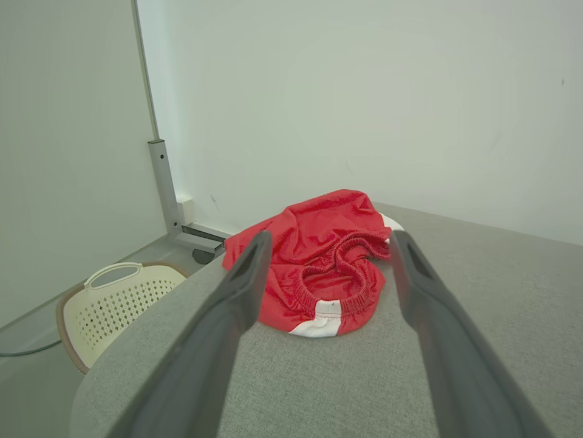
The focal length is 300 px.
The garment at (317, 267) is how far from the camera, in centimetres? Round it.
33 centimetres

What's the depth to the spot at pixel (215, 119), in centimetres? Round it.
90 centimetres

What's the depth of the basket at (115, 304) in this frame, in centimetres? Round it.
76 centimetres

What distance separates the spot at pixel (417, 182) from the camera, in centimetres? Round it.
66 centimetres

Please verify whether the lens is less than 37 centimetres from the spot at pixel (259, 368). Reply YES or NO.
YES

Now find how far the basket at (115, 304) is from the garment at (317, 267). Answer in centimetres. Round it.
64 centimetres

